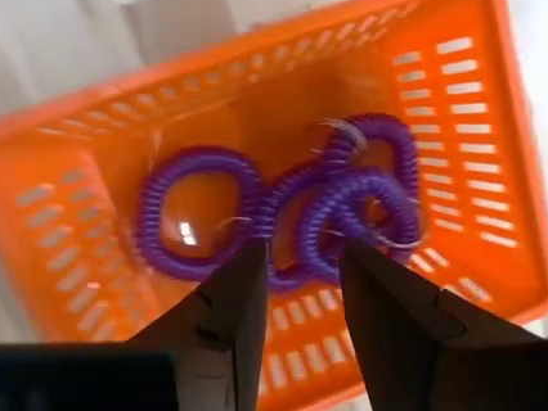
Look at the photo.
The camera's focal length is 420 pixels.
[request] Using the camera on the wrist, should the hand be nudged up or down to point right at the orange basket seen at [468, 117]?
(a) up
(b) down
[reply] (a) up
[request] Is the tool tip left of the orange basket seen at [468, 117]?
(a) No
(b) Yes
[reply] (b) Yes
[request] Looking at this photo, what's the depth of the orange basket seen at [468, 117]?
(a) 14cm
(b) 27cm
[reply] (a) 14cm
